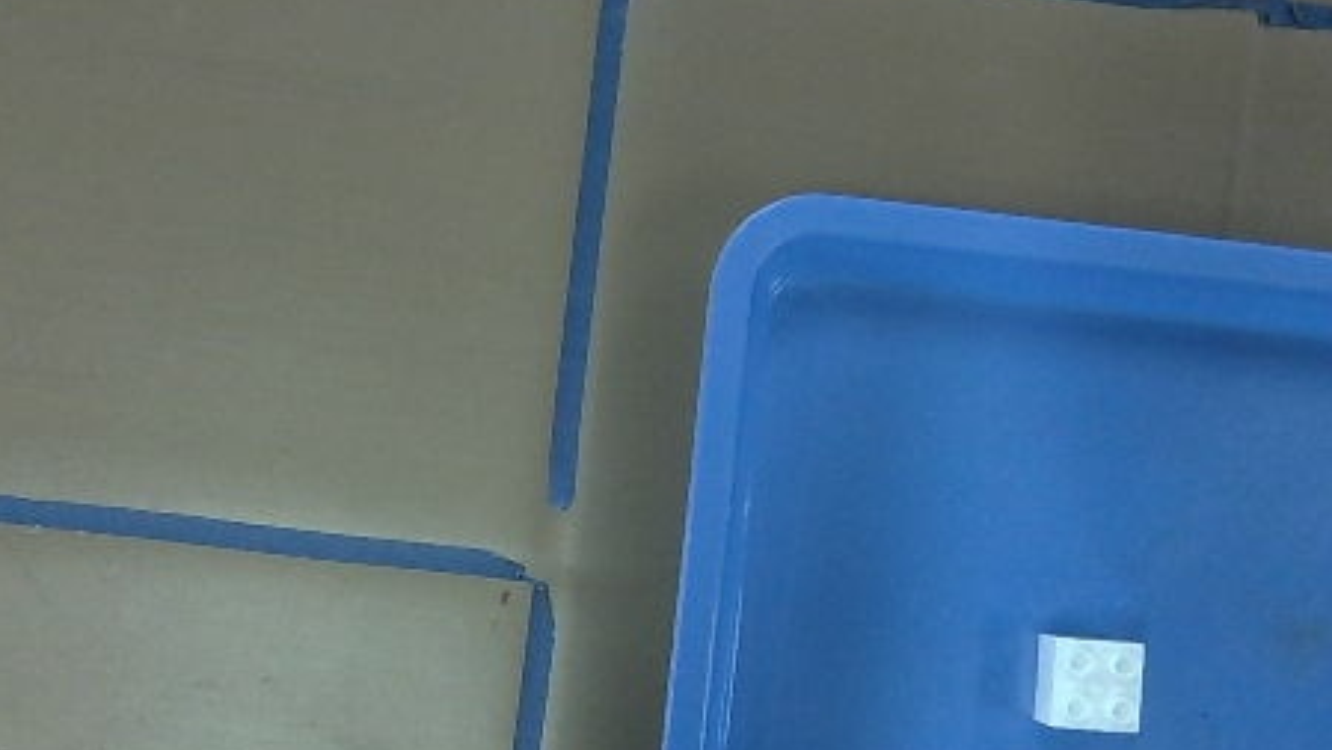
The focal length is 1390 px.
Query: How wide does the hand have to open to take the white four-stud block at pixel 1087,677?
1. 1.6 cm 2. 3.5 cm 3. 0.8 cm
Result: 2
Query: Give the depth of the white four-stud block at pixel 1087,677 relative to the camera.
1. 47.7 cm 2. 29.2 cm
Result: 1
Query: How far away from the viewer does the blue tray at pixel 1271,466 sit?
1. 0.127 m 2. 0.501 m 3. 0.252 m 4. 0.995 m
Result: 2
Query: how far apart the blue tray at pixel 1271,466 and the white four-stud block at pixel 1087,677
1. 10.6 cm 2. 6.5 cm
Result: 1
